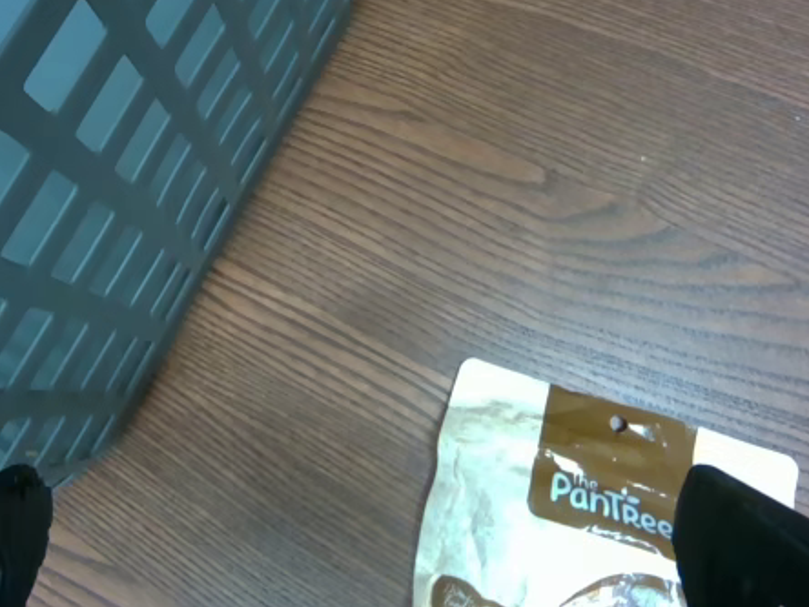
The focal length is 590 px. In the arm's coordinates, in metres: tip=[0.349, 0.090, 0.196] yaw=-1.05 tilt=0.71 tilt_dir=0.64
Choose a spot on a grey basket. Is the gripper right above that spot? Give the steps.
Grey basket: pixel (31, 110)
Spot straight below the gripper: (390, 463)
Error right in the image ≈ -0.078 m
Error up in the image ≈ 0.084 m
Image right, in the arm's axes = (cos(yaw), sin(yaw)) = (cos(-1.05), sin(-1.05)) = (0.498, -0.867)
Image up, in the arm's axes = (-sin(yaw), cos(yaw)) = (0.867, 0.498)
Move = error right · image right + error up · image up = -0.078 · (0.498, -0.867) + 0.084 · (0.867, 0.498) = (0.034, 0.109) m
Goal = tip + move = (0.349, 0.090) + (0.034, 0.109) = (0.383, 0.199) m
Distance to move = √(0.034² + 0.109²) = 0.114 m
Lined up (within 0.02 m)? 0.114 ≥ 0.02, so no
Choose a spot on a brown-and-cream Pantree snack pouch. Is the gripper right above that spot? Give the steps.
Brown-and-cream Pantree snack pouch: pixel (565, 463)
Spot straight below the gripper: (390, 463)
Error right in the image ≈ 0.080 m
Error up in the image ≈ 0.000 m
Image right, in the arm's axes = (cos(yaw), sin(yaw)) = (cos(-1.05), sin(-1.05)) = (0.498, -0.867)
Image up, in the arm's axes = (-sin(yaw), cos(yaw)) = (0.867, 0.498)
Move = error right · image right + error up · image up = 0.080 · (0.498, -0.867) + 0.000 · (0.867, 0.498) = (0.040, -0.069) m
Goal = tip + move = (0.349, 0.090) + (0.040, -0.069) = (0.389, 0.021) m
Distance to move = √(0.040² + (-0.069)²) = 0.080 m
Lined up (within 0.02 m)? 0.080 ≥ 0.02, so no
